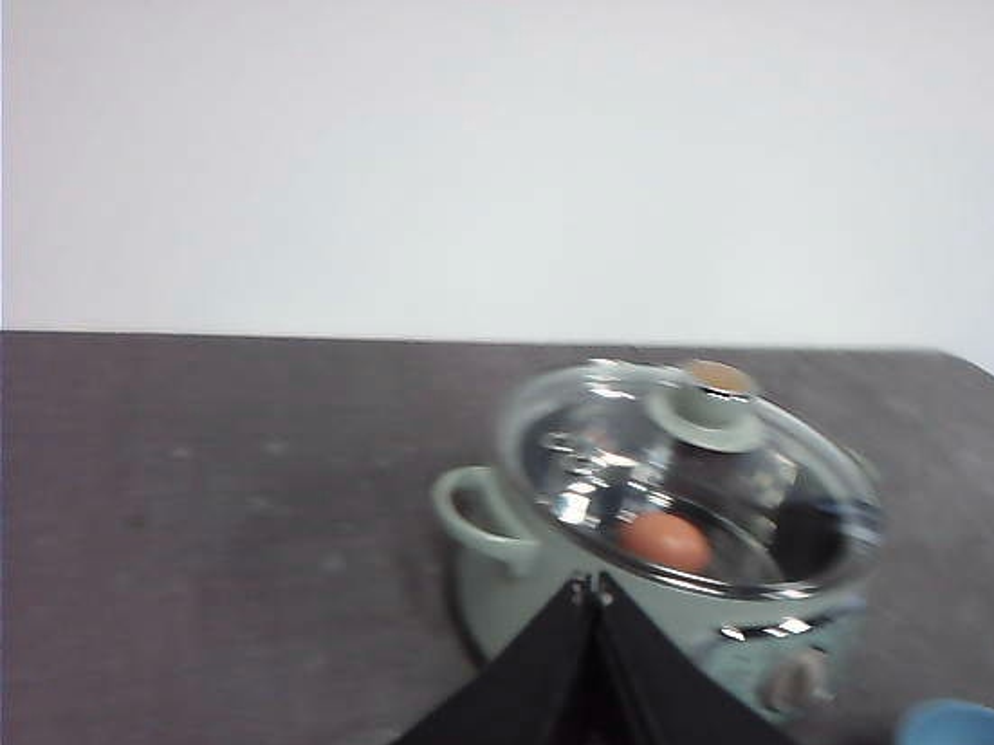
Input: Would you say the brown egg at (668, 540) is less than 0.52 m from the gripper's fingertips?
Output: yes
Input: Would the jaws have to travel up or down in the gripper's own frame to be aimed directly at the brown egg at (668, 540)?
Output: down
